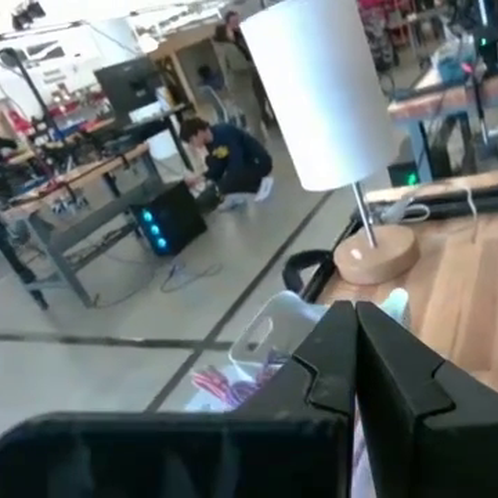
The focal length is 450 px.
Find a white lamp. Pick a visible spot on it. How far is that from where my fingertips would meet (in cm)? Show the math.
Where the fingertips would meet: at (357, 331), depth ~ 11.0 cm
White lamp: at (316, 94), depth ~ 58.7 cm
Ahead = object depth - fingertip depth = 58.7 - 11.0 = 47.7 cm
Right of the fingertips ~ -1.0 cm
Down from the fingertips ~ -22.7 cm
Total distance = sqrt(ahead**2 + right**2 + down**2) = sqrt(47.7**2 + (-1.0)**2 + (-22.7)**2) = 52.8 cm
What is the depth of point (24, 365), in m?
2.886
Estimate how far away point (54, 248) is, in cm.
334.0
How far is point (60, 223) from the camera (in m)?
3.715
